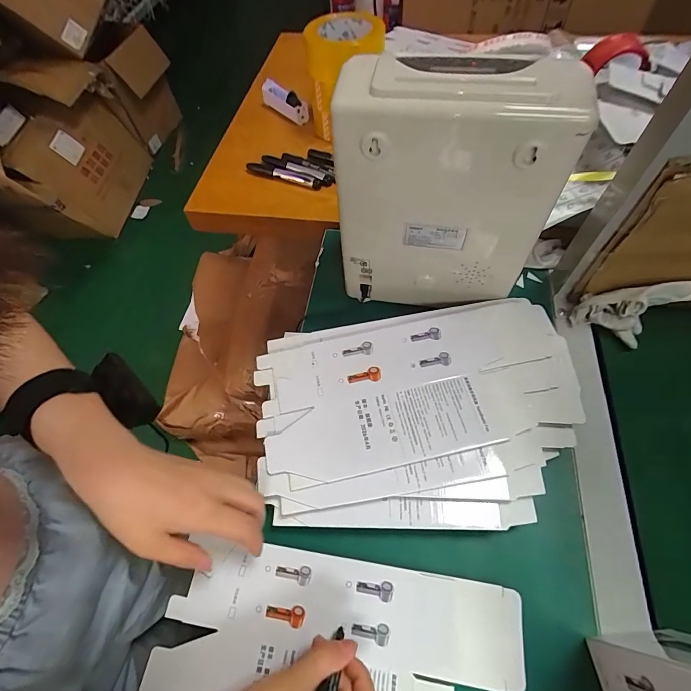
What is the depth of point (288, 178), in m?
0.58
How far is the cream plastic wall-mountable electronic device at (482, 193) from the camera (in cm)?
36.7
